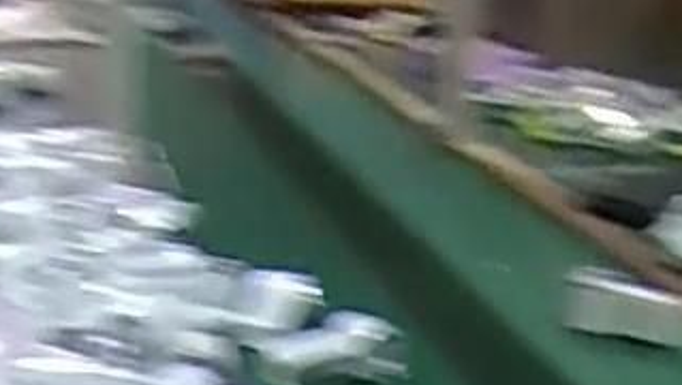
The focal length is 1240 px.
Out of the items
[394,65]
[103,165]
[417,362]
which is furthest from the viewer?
[394,65]

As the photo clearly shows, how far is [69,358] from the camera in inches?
31.67

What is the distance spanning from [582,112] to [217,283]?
2.590ft

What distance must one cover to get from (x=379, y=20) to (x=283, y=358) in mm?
1517

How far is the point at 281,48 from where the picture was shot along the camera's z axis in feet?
6.699

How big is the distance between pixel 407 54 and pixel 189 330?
148.7cm

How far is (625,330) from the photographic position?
98.5cm

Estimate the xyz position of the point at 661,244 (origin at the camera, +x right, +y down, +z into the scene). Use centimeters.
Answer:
(28.0, 4.6, 107.1)

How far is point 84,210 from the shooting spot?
109.5cm

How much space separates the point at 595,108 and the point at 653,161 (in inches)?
4.77

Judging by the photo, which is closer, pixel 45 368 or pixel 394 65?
pixel 45 368

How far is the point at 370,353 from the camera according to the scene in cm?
87.5

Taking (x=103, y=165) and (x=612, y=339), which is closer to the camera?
(x=612, y=339)

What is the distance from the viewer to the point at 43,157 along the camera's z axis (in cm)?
123.0

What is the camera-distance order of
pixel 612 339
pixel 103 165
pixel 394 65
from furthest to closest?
pixel 394 65 > pixel 103 165 > pixel 612 339

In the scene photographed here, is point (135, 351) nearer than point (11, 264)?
Yes

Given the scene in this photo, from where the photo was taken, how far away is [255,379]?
2.716 feet

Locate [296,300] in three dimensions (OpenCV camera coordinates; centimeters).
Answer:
(-3.4, 8.2, 93.5)

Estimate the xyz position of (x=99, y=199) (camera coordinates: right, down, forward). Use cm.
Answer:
(-21.6, 0.7, 111.8)

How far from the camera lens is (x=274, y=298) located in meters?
0.934

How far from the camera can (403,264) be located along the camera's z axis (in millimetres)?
1267

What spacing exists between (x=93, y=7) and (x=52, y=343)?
1.236 m

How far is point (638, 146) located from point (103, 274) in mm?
914
